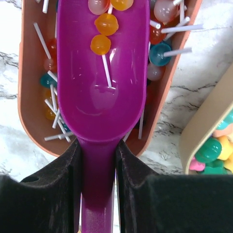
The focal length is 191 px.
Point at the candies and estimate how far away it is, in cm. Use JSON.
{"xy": [107, 23], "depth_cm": 12.7}
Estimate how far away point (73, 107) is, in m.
0.134
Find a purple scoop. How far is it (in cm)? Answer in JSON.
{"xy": [98, 97], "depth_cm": 14.2}
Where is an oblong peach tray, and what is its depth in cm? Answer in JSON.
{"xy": [25, 97], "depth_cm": 14.8}
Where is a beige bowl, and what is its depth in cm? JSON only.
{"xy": [205, 126], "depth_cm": 13.6}
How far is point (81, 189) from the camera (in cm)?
13.1
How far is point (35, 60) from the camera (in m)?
0.145
